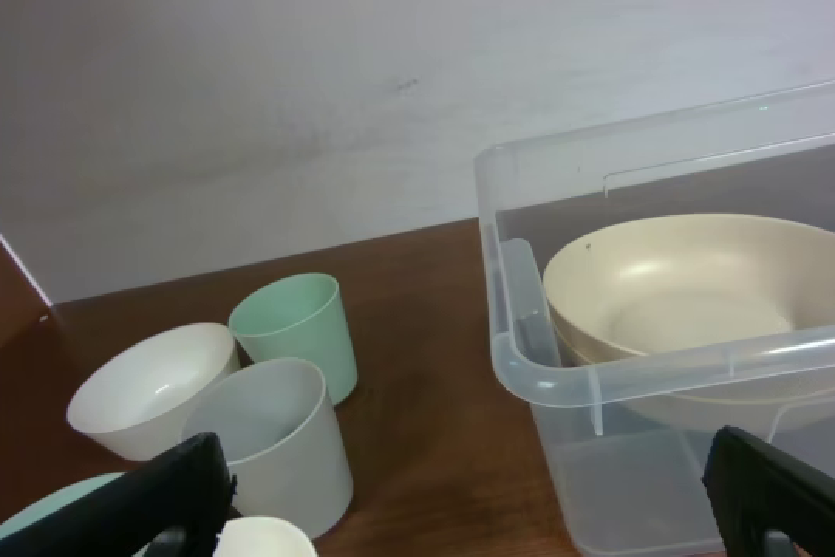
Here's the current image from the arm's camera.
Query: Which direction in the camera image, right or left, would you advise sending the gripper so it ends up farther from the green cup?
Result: right
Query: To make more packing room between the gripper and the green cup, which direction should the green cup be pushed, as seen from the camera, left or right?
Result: left
